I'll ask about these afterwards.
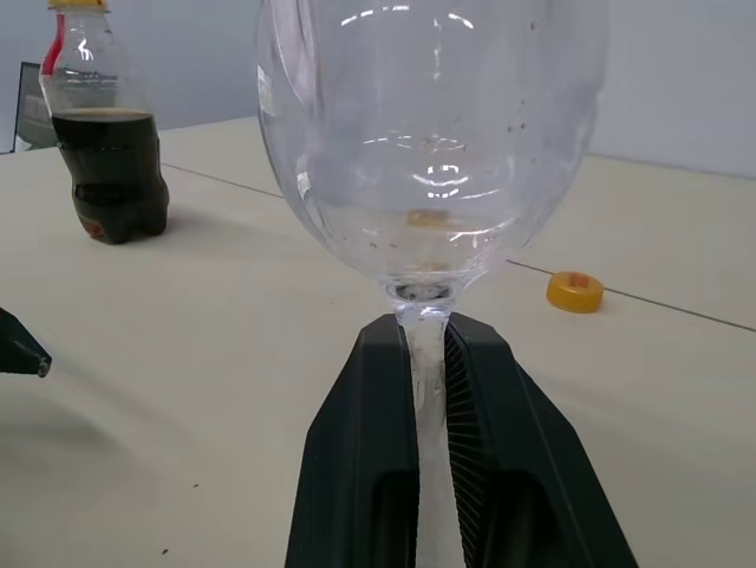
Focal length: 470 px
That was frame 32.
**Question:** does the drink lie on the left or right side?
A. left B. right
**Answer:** A. left

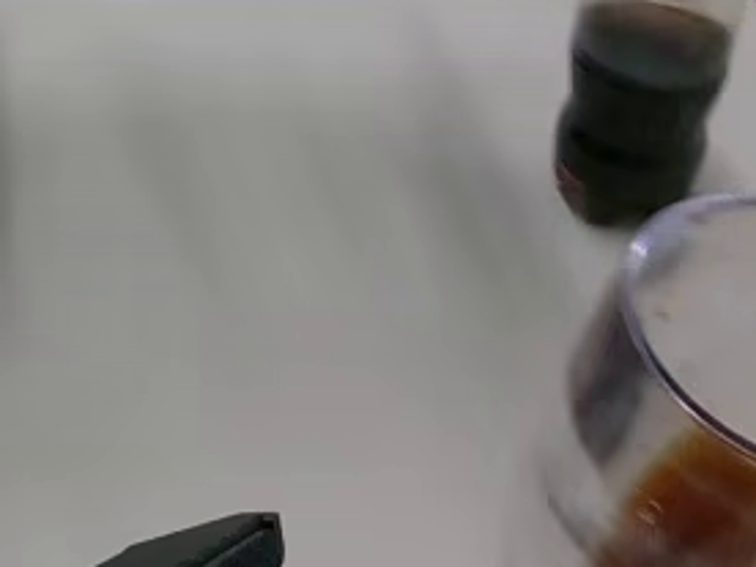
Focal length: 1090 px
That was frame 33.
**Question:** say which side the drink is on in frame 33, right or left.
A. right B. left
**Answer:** A. right

